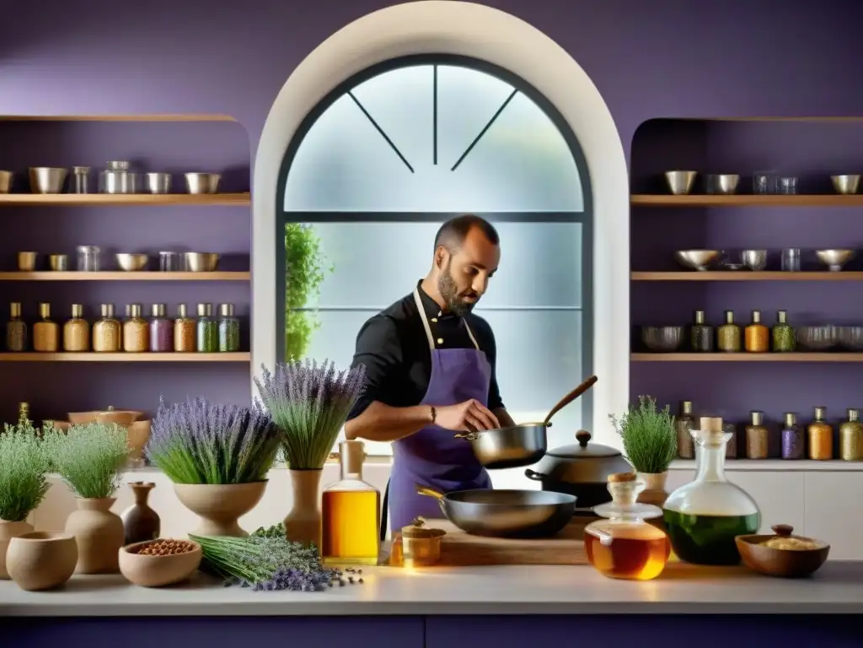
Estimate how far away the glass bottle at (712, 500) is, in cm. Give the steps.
Endpoints: (689, 430), (738, 563)
Physical span ≈ 32.0 cm
Span in the image = √((738 - 689)² + (563 - 430)²) = 142 px
Focal length ≈ 1010 px
Distance from the camera = focal length × physical span / span in the image = 1010 × 32.0 / 142 = 227.6 cm
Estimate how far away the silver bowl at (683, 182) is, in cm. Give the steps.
Endpoints: (664, 173), (697, 173)
Physical span ≈ 15.7 cm
Span in the image = 697 - 664 = 33 px
Distance from the camera = focal length × physical span / span in the image = 1010 × 15.7 / 33 = 480.5 cm
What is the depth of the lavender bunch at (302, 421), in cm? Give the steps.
Endpoints: (308, 359), (308, 469)
Physical span ≈ 25.3 cm
Span in the image = 469 - 359 = 110 px
Distance from the camera = focal length × physical span / span in the image = 1010 × 25.3 / 110 = 232.3 cm
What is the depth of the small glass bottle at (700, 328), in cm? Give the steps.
Endpoints: (702, 310), (702, 352)
Physical span ≈ 20.7 cm
Span in the image = 352 - 310 = 42 px
Distance from the camera = focal length × physical span / span in the image = 1010 × 20.7 / 42 = 497.8 cm
